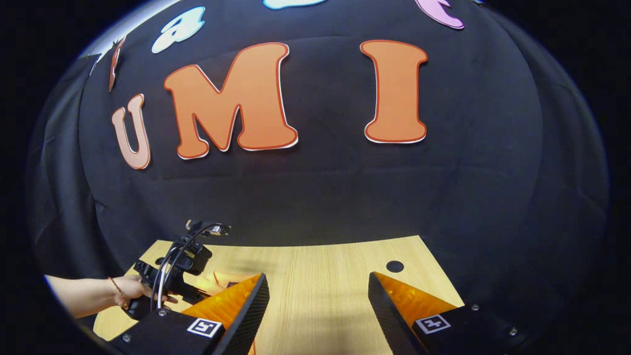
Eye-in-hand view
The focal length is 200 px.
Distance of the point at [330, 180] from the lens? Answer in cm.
Around 51.6 cm.
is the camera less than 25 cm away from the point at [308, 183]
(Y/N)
N.
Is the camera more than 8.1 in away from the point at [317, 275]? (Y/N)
Y.
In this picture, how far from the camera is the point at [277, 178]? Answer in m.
Around 0.520 m.
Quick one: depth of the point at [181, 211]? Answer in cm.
Around 59.7 cm.
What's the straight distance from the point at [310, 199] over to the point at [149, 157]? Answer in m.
Around 0.586 m.
